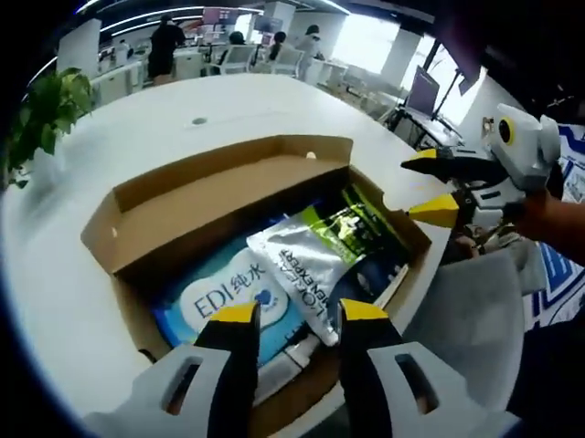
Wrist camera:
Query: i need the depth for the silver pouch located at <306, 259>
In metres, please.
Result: 0.171 metres
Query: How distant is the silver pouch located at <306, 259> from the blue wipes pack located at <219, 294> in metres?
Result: 0.086 metres
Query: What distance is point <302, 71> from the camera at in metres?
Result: 2.842 metres
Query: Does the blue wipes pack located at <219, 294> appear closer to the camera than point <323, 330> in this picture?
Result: no
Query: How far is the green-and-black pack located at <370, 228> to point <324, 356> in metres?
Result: 0.152 metres
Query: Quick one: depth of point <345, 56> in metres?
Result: 3.513 metres
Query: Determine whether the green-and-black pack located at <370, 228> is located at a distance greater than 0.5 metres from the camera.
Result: no
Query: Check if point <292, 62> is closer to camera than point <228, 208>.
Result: no
